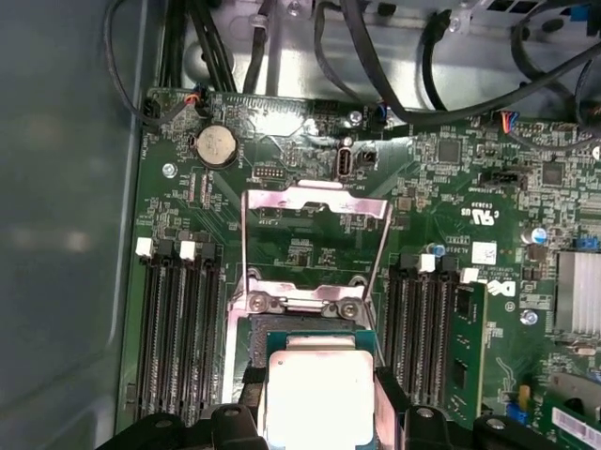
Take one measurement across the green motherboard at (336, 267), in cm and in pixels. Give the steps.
Actual span ≈ 22.6 cm
Opposite edges: (131, 259), (561, 277)
Apparent span = √((561 − 131)² + (277 − 259)²) = 430 px
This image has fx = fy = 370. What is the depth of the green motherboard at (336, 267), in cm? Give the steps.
Distance = focal length × actual span ÷ apparent span = 370 × 22.6 ÷ 430 = 19.4 cm
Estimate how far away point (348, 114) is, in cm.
19.6
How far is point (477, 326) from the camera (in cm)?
16.6
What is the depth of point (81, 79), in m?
0.140
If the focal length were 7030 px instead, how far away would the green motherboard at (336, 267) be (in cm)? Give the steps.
Distance = focal length × actual span ÷ apparent span = 7030 × 22.6 ÷ 430 = 369.5 cm
